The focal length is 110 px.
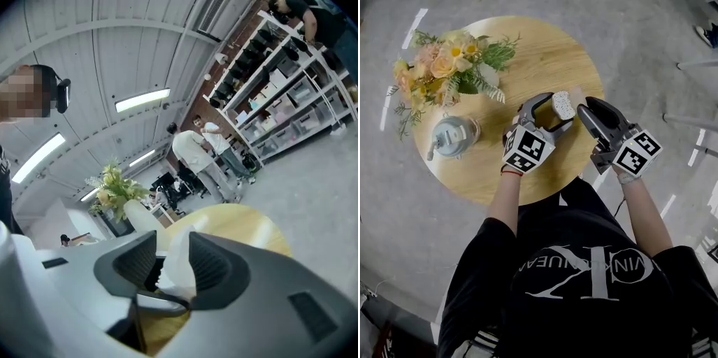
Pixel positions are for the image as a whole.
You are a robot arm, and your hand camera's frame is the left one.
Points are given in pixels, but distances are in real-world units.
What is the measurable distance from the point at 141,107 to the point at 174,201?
9.032ft

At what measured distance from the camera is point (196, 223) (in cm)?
39.2

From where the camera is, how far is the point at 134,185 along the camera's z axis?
302 mm

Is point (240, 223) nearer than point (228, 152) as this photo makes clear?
Yes

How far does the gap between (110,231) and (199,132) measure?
18.334 ft

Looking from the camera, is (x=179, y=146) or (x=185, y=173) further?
(x=185, y=173)

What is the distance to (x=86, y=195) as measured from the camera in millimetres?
2863

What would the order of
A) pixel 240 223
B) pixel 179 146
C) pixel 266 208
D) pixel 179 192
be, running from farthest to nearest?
pixel 179 192 > pixel 179 146 > pixel 266 208 > pixel 240 223

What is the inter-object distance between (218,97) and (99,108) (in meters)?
2.38

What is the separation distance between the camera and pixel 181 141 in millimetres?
1677

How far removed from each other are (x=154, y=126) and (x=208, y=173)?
2802mm

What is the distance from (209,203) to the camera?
8.234 ft

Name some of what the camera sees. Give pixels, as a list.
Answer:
- white lid [176, 266]

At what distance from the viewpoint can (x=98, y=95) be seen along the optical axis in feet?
4.23

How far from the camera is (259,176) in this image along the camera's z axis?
178.2cm

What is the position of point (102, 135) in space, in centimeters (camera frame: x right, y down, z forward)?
(-178.5, -103.2, 201.0)

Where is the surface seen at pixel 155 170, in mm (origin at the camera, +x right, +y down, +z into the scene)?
(-1191, -411, 5234)

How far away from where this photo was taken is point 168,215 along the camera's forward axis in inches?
90.55
